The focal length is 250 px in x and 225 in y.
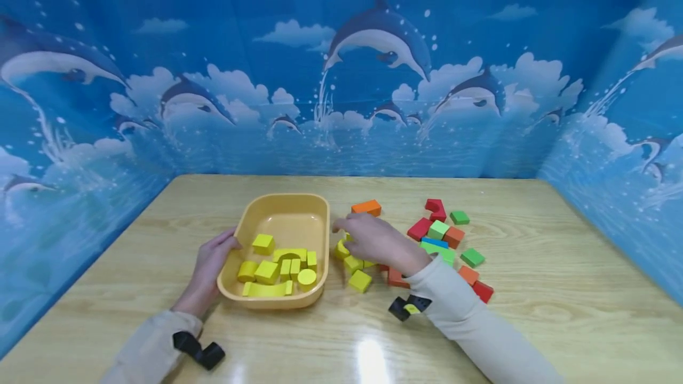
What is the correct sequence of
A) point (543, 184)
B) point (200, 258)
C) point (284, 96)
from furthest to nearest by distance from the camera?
point (543, 184)
point (284, 96)
point (200, 258)

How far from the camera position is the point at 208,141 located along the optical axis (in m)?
0.61

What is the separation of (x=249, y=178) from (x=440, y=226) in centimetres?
49.2

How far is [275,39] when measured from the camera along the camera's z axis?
0.43 meters

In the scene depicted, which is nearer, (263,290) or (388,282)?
(263,290)

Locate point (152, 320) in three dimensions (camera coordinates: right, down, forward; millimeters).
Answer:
(-236, 177, 316)

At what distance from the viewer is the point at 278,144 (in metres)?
0.61

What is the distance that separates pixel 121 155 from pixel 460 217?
2.367 feet

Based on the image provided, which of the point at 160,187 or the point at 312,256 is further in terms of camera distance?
the point at 160,187

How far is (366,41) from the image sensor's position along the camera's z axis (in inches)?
17.38

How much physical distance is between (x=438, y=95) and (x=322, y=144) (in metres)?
0.27

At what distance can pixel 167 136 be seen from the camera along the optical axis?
0.58m

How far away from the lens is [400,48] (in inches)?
17.68

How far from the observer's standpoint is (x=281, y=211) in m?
0.51

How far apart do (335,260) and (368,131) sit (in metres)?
0.33

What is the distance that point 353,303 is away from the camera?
0.41m

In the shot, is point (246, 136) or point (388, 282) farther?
point (246, 136)

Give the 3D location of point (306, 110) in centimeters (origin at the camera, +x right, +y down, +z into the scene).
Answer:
(-7.6, -19.2, 53.4)

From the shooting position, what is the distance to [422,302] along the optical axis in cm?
30.4

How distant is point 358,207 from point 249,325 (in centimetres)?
30.5

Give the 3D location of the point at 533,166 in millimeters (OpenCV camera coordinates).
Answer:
(501, -77, 664)

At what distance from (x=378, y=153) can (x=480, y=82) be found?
0.850 feet

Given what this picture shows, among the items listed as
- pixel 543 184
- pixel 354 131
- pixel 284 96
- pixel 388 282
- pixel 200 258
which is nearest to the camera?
pixel 200 258
